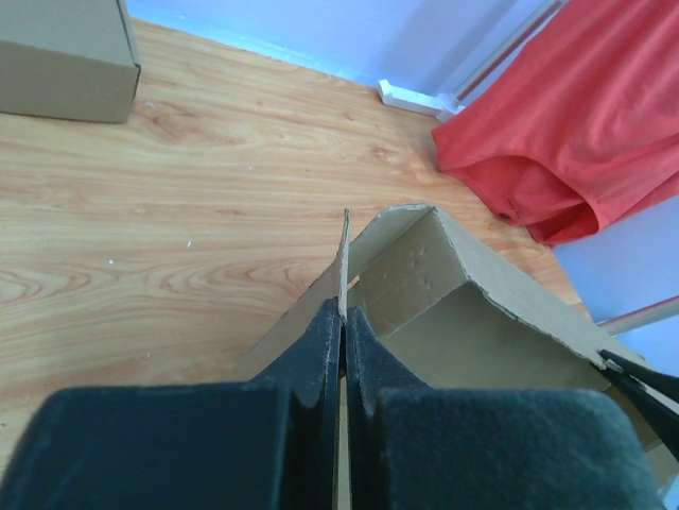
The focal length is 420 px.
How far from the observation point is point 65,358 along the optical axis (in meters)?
0.27

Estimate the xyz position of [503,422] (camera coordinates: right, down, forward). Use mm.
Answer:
(12, 13, 32)

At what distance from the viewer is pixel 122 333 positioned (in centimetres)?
29.3

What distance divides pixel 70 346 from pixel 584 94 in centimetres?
63.0

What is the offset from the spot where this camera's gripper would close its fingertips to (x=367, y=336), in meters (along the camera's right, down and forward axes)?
(0.006, 0.002, -0.041)

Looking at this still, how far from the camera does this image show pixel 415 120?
730 mm

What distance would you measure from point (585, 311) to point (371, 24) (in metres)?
0.61

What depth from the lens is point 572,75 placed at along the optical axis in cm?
52.9

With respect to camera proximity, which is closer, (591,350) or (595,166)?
(591,350)

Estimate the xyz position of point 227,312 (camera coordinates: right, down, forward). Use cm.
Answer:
(-9.9, 4.5, 34.7)

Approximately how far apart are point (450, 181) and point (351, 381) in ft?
2.15

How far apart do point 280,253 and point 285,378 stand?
335 millimetres

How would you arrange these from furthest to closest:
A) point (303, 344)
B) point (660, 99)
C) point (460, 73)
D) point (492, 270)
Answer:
1. point (460, 73)
2. point (660, 99)
3. point (492, 270)
4. point (303, 344)

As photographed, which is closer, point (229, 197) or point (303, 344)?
point (303, 344)

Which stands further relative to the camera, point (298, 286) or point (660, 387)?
point (298, 286)

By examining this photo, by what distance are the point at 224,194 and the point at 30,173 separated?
15.4cm

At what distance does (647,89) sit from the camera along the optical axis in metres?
0.53

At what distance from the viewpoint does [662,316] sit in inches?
22.00

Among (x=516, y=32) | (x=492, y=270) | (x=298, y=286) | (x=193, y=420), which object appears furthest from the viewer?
(x=516, y=32)

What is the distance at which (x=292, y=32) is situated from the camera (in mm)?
575

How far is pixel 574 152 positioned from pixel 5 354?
67.5 centimetres

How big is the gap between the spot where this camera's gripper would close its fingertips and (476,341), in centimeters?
19.7

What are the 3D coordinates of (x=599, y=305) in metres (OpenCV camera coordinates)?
(0.481, 0.088, 0.778)

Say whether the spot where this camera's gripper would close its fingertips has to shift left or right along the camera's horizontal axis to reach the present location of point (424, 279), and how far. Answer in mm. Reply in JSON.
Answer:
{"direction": "right", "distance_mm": 38}

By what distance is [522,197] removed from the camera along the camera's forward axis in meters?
0.68

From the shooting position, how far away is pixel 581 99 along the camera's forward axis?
1.797 feet

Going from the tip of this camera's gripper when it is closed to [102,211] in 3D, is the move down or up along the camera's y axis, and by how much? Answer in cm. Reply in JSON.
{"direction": "up", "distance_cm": 5.6}
